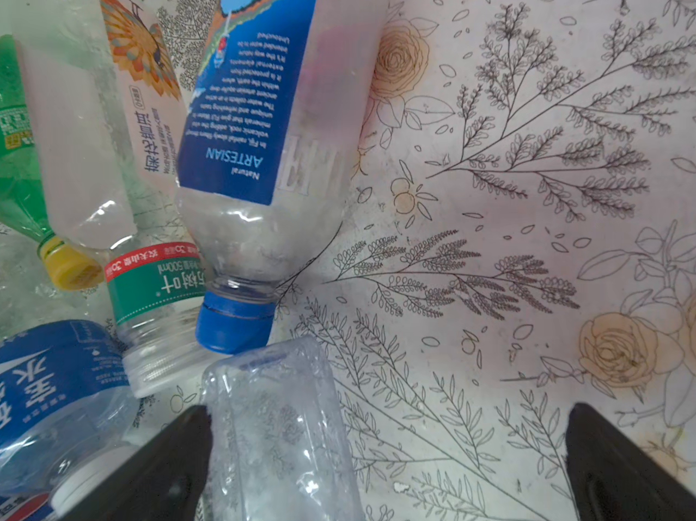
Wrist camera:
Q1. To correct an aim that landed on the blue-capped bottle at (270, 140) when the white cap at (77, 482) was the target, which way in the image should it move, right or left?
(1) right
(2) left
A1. (2) left

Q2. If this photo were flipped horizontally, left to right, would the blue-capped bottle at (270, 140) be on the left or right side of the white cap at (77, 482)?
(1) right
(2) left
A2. (2) left

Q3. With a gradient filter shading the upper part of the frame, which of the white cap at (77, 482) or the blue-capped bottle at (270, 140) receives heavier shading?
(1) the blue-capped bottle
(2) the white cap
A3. (1) the blue-capped bottle

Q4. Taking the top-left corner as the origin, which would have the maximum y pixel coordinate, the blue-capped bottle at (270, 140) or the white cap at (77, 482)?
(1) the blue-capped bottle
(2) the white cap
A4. (2) the white cap

